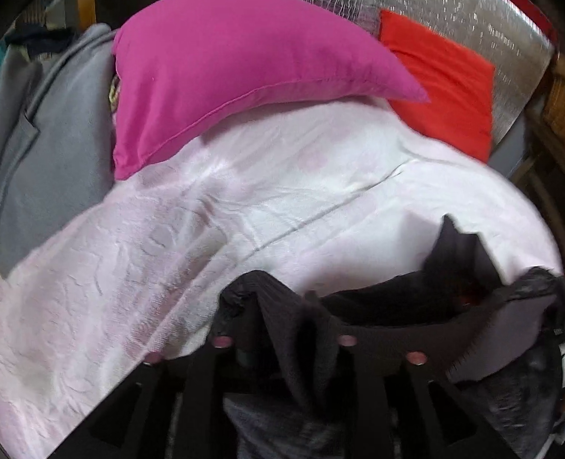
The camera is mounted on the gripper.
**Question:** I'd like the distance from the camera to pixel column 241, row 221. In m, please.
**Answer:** about 0.233m

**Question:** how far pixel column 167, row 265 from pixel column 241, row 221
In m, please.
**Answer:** about 0.086m

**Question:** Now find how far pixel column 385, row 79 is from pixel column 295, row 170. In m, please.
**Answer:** about 0.162m

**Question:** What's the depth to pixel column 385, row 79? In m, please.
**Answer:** about 0.214m

